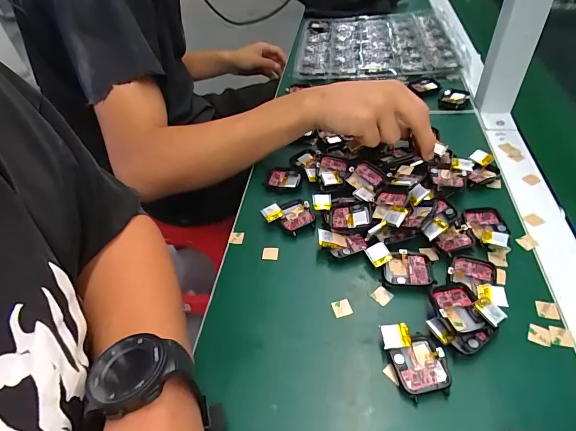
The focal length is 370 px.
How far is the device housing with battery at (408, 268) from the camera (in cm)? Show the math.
Opposite edges: (381, 270), (431, 270)
Real size ~ 4.6 cm
Size in pixels = 431 - 381 = 50 px
Distance = focal length * real size / size in pixels = 370 * 4.6 / 50 = 34.0 cm
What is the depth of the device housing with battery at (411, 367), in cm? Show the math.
Opposite edges: (396, 323), (417, 403)
Real size ~ 6.3 cm
Size in pixels = sqrt((417 - 396)**2 + (403 - 323)**2) = 83 px
Distance = focal length * real size / size in pixels = 370 * 6.3 / 83 = 28.1 cm
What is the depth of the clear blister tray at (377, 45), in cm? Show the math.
Opposite edges: (296, 55), (454, 48)
Real size ~ 29.1 cm
Size in pixels = sqrt((454 - 296)**2 + (55 - 48)**2) = 158 px
Distance = focal length * real size / size in pixels = 370 * 29.1 / 158 = 68.1 cm
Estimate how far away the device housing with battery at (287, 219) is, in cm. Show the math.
Opposite edges: (262, 216), (314, 216)
Real size ~ 5.6 cm
Size in pixels = 314 - 262 = 52 px
Distance = focal length * real size / size in pixels = 370 * 5.6 / 52 = 39.8 cm
